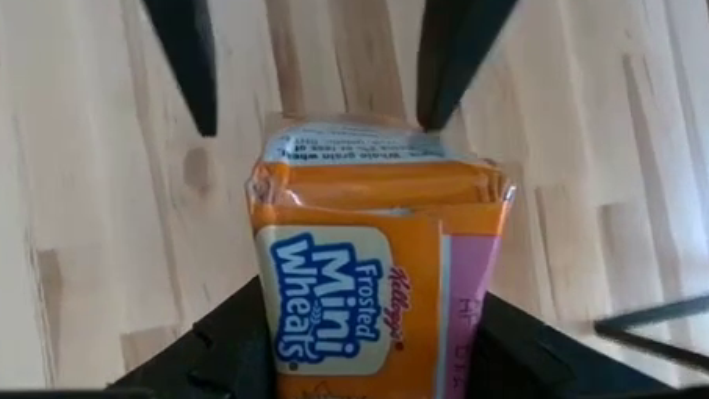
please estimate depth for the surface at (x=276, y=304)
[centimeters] The camera is 7 cm from the surface at (x=276, y=304).
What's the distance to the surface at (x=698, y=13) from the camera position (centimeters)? The surface at (x=698, y=13) sits about 43 cm away.
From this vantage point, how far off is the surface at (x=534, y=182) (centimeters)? It's about 39 cm away.
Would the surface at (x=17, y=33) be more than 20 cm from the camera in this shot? Yes.
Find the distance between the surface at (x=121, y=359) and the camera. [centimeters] It's 33 cm away.
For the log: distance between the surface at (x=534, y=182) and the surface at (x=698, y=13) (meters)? That's roughly 0.20 m.
